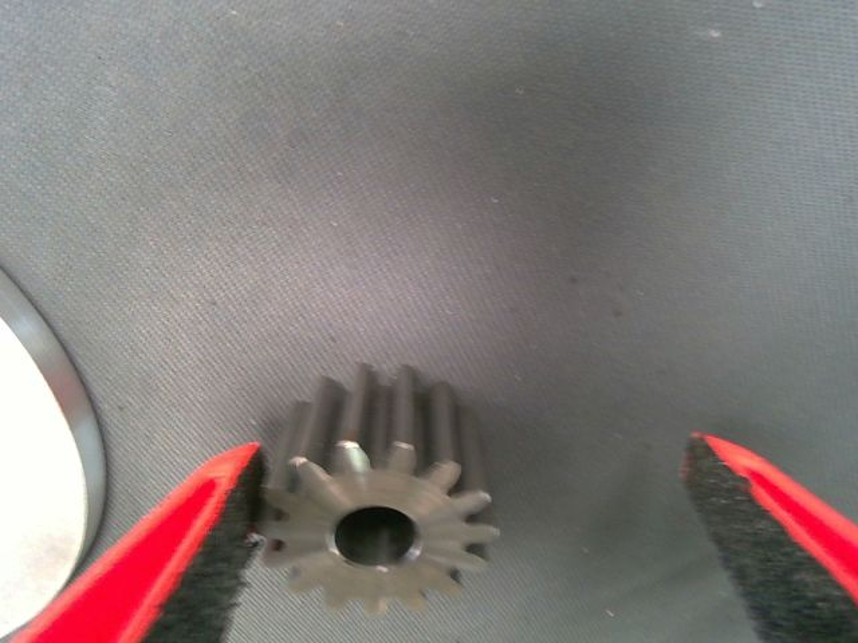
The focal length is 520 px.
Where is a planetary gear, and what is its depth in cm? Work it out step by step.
Pixel: (380, 527)
Opposite edges: (374, 611), (388, 386)
Size in the image = sqrt((388 - 374)^2 + (611 - 386)^2) = 225 px
True size ≈ 3.9 cm
Depth = focal length * true size / size in the image = 520 * 3.9 / 225 = 9.0 cm
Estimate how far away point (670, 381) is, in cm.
10.6
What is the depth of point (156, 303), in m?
0.092
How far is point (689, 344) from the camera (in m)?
0.103
